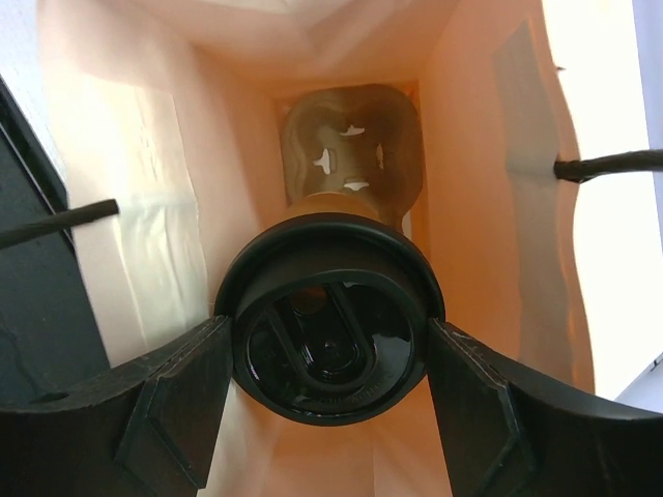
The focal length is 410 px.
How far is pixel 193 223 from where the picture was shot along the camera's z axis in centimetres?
16.3

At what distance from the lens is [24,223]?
27.7 cm

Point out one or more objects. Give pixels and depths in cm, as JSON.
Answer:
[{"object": "black lid", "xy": [329, 331], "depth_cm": 15.2}]

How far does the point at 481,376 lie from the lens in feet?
0.272

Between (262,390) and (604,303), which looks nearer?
(262,390)

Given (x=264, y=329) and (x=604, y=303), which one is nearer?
(x=264, y=329)

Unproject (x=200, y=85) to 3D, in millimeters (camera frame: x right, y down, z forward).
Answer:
(-57, -72, 179)

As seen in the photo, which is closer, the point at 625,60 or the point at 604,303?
the point at 625,60

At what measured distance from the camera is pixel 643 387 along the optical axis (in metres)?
0.683

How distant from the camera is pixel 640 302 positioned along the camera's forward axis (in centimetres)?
65.6

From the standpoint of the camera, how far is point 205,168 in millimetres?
179

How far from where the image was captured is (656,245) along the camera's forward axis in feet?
2.131

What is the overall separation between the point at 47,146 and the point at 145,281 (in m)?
0.212

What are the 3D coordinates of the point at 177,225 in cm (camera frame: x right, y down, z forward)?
(-5.7, -0.8, 15.2)

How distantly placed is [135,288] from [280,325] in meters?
0.050

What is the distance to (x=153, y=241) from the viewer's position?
0.138 m

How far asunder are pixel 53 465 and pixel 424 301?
11.9cm

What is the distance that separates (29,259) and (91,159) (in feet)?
0.722
